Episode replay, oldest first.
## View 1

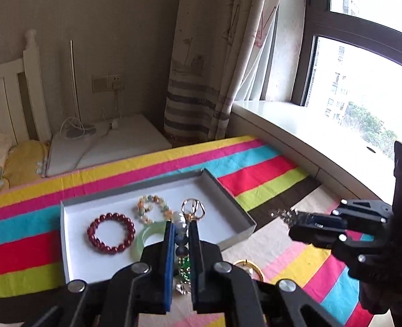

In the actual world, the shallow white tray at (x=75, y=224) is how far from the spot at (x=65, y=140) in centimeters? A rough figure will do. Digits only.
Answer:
70
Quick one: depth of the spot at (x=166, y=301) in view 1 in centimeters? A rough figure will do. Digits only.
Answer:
7
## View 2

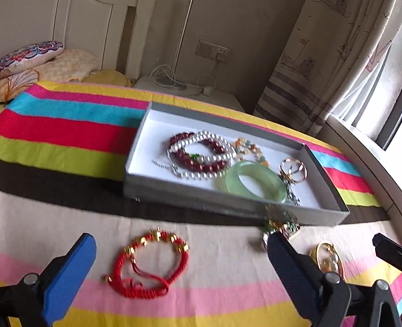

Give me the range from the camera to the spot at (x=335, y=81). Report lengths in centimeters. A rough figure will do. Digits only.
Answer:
56
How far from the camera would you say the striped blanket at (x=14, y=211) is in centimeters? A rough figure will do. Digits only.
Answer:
13
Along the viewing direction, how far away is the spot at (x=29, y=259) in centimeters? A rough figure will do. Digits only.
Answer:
11
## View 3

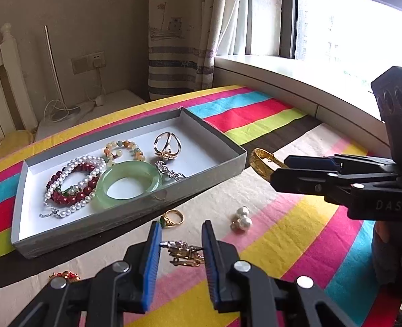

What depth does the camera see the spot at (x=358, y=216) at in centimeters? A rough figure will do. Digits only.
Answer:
10
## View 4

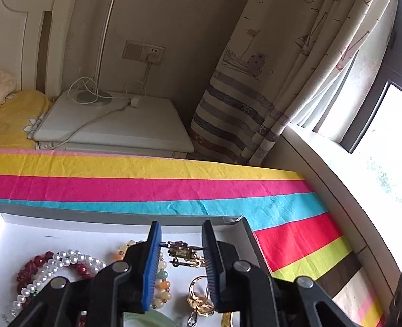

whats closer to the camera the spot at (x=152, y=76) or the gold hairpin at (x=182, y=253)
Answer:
gold hairpin at (x=182, y=253)
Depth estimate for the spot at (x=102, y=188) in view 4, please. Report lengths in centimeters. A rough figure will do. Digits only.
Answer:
24
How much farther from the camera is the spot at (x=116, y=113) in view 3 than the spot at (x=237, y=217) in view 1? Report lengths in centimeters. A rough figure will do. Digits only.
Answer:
8
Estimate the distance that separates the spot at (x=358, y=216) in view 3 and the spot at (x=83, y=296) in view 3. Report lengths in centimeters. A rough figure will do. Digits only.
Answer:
15
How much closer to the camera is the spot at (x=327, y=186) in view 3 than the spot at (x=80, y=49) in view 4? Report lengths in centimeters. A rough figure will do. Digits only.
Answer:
55
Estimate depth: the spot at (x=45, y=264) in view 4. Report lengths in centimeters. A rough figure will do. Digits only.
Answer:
13
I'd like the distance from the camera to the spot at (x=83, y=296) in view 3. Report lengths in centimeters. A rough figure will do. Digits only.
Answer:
6
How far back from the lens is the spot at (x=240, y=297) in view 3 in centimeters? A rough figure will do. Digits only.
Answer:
7
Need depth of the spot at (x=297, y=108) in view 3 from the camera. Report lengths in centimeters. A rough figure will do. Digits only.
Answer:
48
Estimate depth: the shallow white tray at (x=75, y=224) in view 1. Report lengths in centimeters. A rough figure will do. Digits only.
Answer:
29
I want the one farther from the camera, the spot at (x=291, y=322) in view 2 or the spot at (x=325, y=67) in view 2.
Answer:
spot at (x=325, y=67) in view 2
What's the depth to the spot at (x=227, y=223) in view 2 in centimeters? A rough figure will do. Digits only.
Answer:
20
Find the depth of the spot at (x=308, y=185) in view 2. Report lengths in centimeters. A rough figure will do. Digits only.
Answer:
31
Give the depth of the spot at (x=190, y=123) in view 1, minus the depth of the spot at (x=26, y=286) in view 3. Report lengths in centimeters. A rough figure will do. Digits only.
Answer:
80
